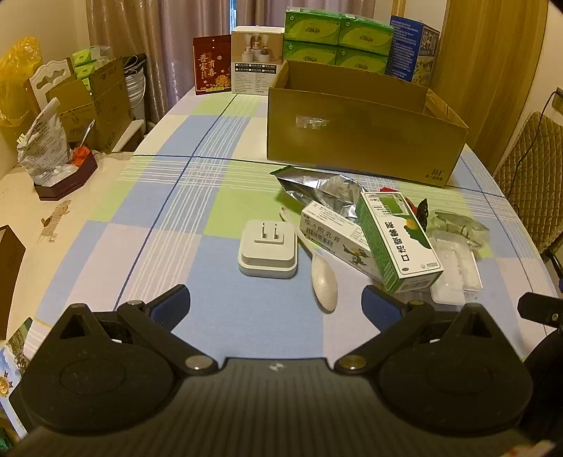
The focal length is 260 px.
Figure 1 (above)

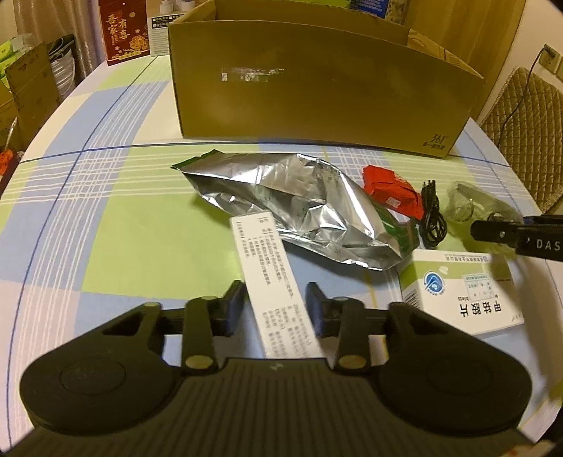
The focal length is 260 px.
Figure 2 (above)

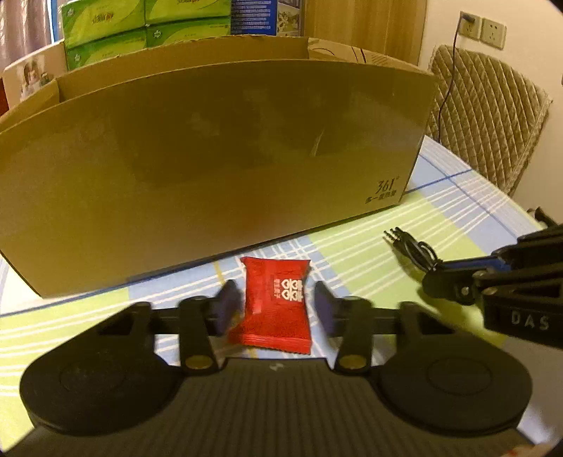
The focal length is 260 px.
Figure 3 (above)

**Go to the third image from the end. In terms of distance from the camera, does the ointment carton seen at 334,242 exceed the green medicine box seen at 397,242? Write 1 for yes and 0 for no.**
1

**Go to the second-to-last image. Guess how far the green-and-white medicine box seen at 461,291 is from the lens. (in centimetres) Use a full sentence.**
Measured from the camera, the green-and-white medicine box seen at 461,291 is 15.6 centimeters away.

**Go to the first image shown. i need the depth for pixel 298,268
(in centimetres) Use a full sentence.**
The z-distance from the camera to pixel 298,268 is 29.6 centimeters.

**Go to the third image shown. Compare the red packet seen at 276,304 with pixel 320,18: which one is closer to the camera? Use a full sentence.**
Between the red packet seen at 276,304 and pixel 320,18, the lens is nearest to the red packet seen at 276,304.

